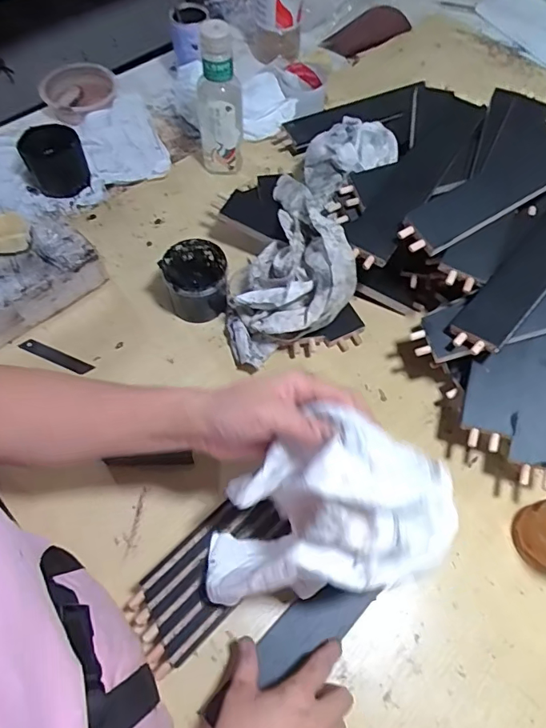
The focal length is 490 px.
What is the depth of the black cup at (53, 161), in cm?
71.2
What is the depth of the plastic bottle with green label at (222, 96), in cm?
67.7
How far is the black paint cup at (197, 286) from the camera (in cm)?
62.0
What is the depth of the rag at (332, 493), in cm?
38.6
